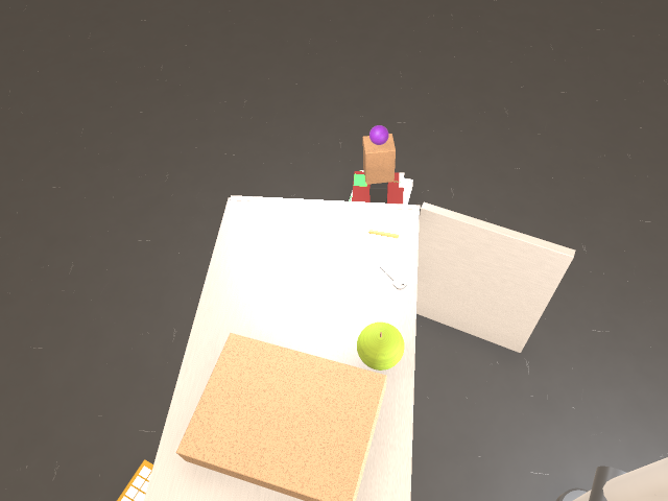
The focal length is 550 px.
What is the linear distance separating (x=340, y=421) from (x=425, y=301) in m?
0.49

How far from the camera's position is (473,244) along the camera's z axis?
88.7 cm

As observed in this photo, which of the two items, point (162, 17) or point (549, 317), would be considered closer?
point (549, 317)

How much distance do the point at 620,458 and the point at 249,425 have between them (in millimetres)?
709

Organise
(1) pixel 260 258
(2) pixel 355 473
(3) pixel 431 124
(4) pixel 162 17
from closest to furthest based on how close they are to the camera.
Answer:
(2) pixel 355 473, (1) pixel 260 258, (3) pixel 431 124, (4) pixel 162 17

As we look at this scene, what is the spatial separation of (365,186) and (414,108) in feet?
1.13

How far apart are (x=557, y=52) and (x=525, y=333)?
0.98m

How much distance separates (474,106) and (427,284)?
26.67 inches

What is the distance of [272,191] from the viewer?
137.0 centimetres

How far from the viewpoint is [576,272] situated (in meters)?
1.19

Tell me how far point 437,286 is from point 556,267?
0.804 ft

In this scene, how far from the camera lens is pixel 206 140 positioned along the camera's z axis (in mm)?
1485

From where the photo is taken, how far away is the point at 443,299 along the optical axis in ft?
3.48

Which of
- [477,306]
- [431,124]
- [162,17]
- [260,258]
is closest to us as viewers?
[260,258]

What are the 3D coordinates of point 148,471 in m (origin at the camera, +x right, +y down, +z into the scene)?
(-0.335, 0.399, 0.992)

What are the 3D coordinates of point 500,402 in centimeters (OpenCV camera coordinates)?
(31.6, 28.9, 104.4)

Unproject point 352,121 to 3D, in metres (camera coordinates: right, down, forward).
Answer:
(0.050, -0.351, 1.495)

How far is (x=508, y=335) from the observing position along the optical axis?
1060mm

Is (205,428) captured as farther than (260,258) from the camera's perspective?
No

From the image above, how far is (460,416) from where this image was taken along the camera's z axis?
103.2 cm

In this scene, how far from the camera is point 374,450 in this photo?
668 millimetres

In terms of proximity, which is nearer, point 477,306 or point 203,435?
point 203,435

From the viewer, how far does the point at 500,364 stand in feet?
3.56
